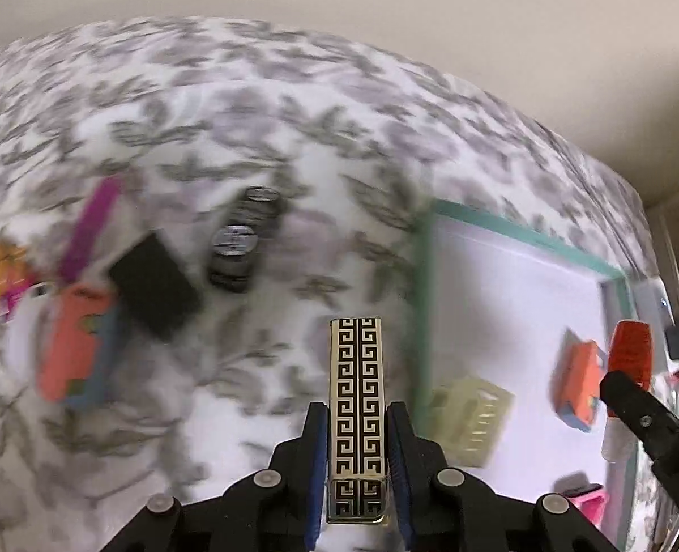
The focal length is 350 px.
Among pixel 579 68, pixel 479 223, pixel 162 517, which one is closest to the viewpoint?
pixel 162 517

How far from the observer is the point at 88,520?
12.6cm

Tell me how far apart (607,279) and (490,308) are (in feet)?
0.537

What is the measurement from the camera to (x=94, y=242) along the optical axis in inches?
7.65

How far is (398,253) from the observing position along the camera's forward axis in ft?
0.784

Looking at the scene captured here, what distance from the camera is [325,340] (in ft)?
0.668

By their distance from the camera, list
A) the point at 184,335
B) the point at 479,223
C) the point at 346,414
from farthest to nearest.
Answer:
the point at 479,223 > the point at 184,335 > the point at 346,414

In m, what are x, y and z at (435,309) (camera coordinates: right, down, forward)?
(0.064, 0.021, 0.225)

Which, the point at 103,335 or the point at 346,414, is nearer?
the point at 346,414

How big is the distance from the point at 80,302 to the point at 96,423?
0.070 m

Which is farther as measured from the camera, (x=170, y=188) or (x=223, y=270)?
(x=170, y=188)

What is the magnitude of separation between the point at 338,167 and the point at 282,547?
243mm

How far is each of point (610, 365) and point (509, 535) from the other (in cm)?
12.8

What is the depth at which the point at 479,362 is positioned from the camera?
217 mm

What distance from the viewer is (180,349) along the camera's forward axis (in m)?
0.183

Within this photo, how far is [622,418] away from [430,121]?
0.291 m

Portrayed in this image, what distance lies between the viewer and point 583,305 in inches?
10.38

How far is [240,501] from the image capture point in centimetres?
6.4

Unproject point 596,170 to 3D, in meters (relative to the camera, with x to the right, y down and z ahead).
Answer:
(0.352, -0.161, 0.373)

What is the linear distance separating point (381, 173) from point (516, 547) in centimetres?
25.3

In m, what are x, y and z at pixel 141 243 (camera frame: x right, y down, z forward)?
(-0.111, -0.021, 0.173)

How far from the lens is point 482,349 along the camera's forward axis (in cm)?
22.2

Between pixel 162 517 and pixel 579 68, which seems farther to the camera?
pixel 579 68
